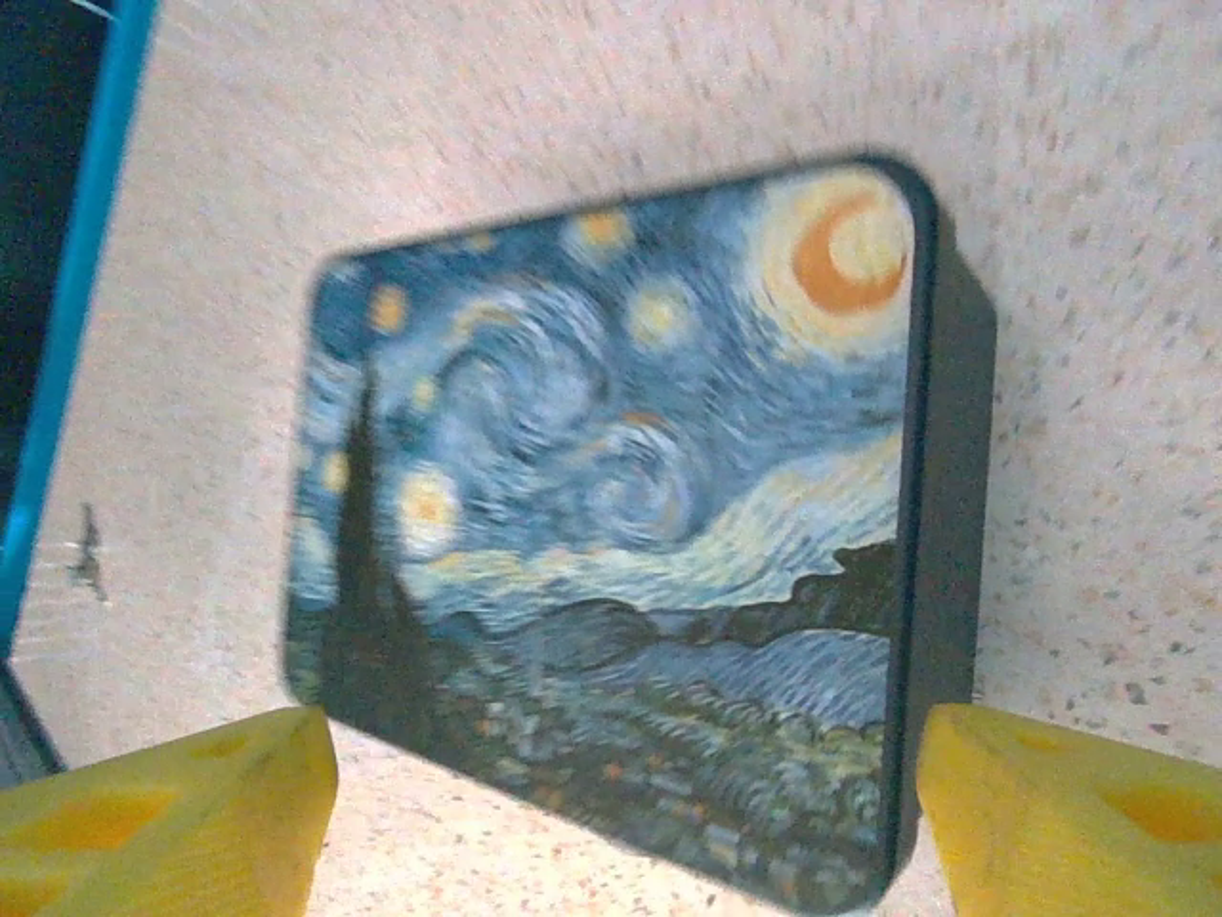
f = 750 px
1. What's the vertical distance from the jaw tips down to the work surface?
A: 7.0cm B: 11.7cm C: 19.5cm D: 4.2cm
B
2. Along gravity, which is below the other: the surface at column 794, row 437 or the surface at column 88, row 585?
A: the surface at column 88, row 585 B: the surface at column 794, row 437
A
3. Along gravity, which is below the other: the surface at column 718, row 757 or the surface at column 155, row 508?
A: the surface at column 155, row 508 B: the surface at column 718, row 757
A
